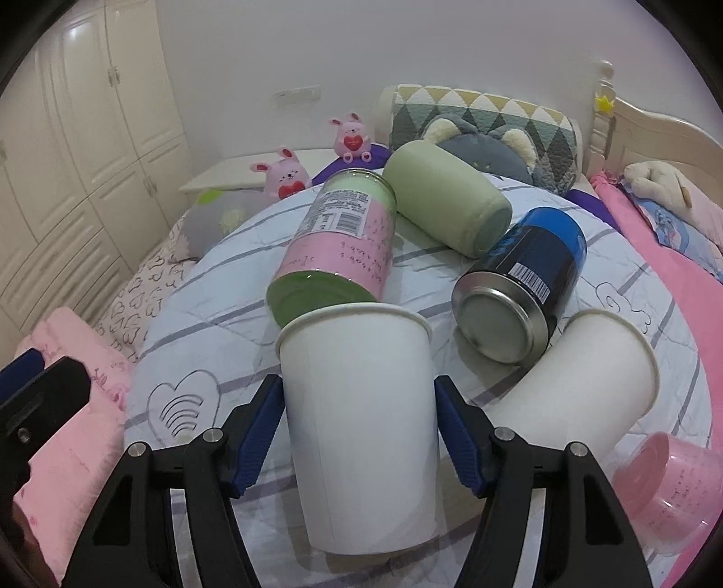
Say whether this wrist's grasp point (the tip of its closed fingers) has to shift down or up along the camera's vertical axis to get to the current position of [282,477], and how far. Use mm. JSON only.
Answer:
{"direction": "down", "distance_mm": 50}

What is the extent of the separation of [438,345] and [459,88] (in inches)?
42.81

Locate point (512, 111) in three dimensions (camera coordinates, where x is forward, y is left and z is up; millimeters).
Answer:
(653, -522, 668)

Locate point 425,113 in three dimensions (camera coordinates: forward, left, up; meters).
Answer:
(0.748, -0.229, 0.656)

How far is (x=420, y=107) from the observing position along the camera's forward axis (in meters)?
0.749

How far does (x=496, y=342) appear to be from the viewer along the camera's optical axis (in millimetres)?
142

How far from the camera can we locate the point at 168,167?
1.314 m

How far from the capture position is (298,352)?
100 mm

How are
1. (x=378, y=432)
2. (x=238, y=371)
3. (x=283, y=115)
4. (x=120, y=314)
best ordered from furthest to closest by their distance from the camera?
(x=283, y=115), (x=120, y=314), (x=238, y=371), (x=378, y=432)

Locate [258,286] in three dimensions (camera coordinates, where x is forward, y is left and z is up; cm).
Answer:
(21.6, 8.0, 1.9)

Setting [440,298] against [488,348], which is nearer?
[488,348]

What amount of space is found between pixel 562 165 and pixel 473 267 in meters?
0.905

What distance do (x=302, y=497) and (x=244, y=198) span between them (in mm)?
1061

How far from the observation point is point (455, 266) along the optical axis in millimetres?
215

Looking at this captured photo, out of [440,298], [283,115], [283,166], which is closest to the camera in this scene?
[440,298]

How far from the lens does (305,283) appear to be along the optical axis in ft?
0.440

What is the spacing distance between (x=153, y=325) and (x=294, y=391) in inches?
7.56

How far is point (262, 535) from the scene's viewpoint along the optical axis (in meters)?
0.100

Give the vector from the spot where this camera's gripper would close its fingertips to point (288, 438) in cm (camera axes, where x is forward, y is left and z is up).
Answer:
(0.7, 3.9, -3.3)

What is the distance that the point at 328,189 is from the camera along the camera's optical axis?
7.65 inches

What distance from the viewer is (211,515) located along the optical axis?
4.4cm

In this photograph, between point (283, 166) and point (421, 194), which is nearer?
point (421, 194)

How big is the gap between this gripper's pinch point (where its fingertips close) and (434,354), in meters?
0.059

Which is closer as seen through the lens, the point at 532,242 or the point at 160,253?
the point at 532,242

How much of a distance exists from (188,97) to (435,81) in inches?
55.69

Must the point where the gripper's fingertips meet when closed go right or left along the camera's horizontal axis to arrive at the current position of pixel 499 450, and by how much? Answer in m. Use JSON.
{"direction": "right", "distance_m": 0.040}

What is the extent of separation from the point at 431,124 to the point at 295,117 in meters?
0.726
